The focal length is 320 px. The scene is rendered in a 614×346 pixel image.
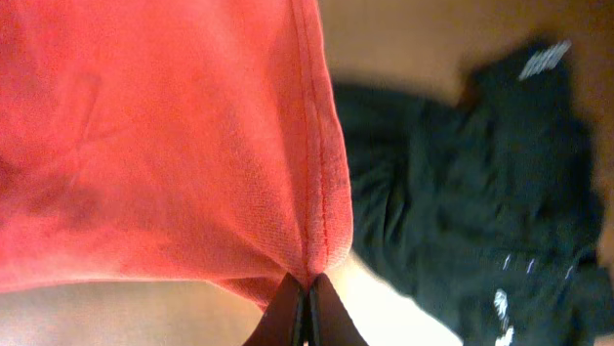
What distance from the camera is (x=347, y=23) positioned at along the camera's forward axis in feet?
1.346

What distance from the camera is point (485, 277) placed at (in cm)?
40.9

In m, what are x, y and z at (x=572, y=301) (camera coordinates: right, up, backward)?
(0.353, -0.171, -0.420)

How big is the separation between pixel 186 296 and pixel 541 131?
496 mm

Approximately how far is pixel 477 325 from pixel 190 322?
0.369 meters

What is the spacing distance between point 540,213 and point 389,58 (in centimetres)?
28.1

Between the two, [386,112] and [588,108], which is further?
[588,108]

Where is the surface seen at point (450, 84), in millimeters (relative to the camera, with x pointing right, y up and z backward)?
(190, 117, -419)

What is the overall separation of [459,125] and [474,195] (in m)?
0.094

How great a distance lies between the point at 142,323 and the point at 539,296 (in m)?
0.524

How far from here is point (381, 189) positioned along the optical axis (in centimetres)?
39.1

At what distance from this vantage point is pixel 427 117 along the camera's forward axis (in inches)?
15.82

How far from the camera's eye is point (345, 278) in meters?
0.415

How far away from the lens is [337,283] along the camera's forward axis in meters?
0.415

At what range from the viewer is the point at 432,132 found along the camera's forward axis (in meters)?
0.400

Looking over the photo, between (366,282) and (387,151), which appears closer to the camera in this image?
(387,151)

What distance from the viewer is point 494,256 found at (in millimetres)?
414

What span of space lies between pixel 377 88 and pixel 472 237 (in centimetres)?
22.6

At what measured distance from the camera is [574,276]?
1.361 feet

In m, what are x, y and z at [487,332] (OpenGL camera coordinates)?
(0.231, -0.204, -0.402)

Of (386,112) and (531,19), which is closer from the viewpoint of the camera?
(386,112)
